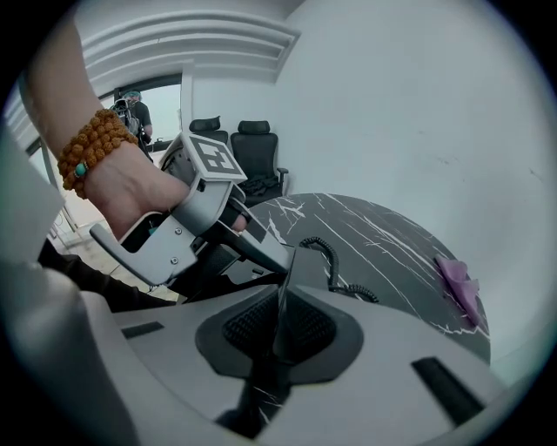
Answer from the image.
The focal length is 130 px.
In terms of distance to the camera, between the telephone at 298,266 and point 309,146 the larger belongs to point 309,146.
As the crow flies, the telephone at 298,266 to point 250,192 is 41 inches.
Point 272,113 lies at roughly 51 inches from the camera.
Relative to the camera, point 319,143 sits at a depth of 33 inches.
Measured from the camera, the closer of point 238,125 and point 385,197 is point 385,197.
